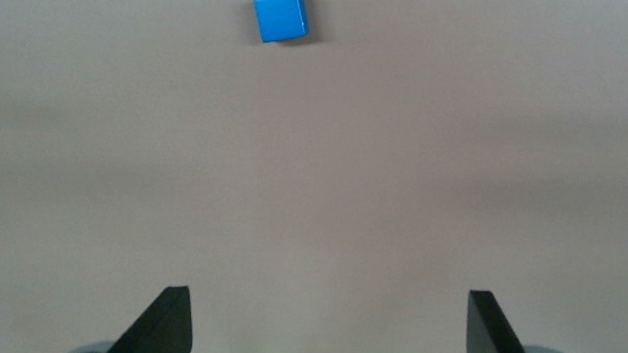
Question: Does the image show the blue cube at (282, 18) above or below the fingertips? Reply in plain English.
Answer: The blue cube at (282, 18) appears above the fingertips in the image.

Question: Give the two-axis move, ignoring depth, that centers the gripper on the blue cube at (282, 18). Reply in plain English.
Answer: Move 7.7 cm to the left and 14.0 cm up.

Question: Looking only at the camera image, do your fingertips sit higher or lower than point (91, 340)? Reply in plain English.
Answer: The fingertips are higher in the camera image.

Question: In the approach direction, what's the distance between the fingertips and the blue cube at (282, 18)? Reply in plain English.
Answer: The blue cube at (282, 18) is 37.7 cm ahead.

